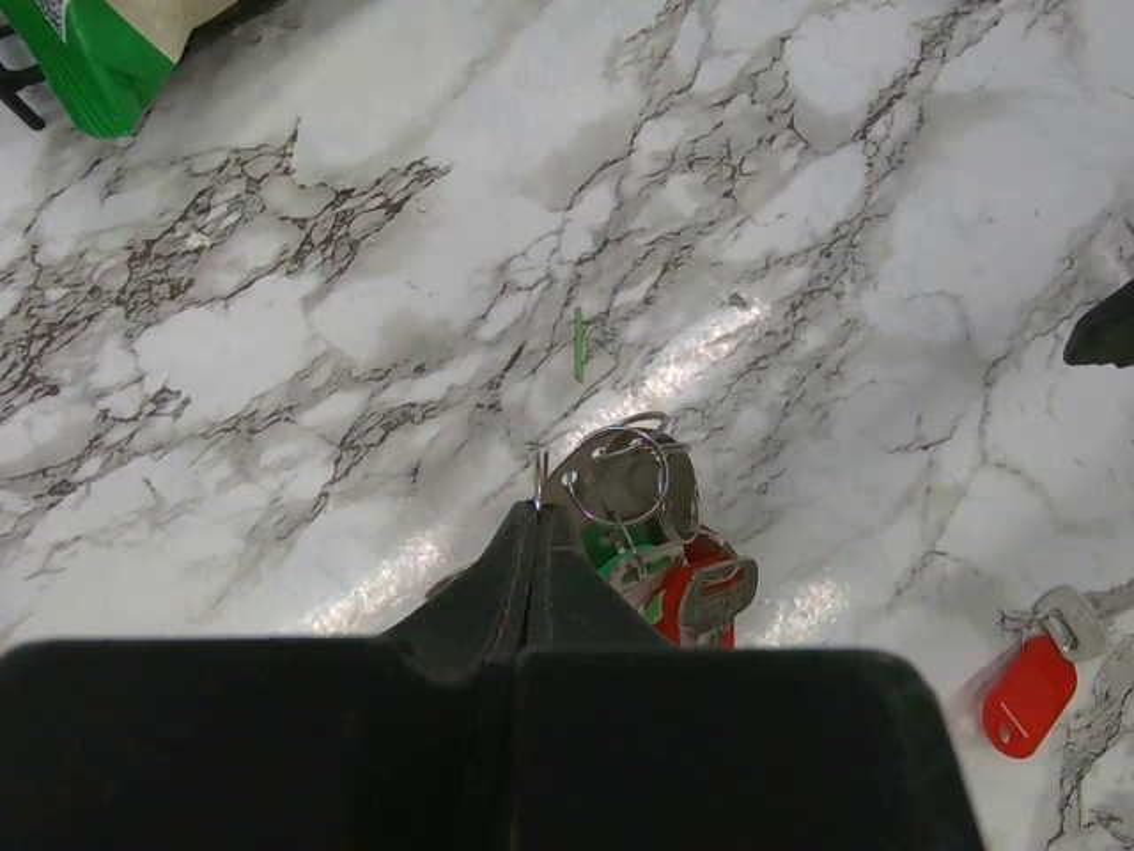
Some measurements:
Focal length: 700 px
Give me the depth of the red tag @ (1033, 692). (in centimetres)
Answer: About 23.2cm.
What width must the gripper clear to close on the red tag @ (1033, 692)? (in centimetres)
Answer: About 2.3cm.
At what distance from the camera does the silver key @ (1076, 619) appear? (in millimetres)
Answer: About 245mm.
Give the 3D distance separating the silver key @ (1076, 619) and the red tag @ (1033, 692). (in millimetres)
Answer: About 35mm.
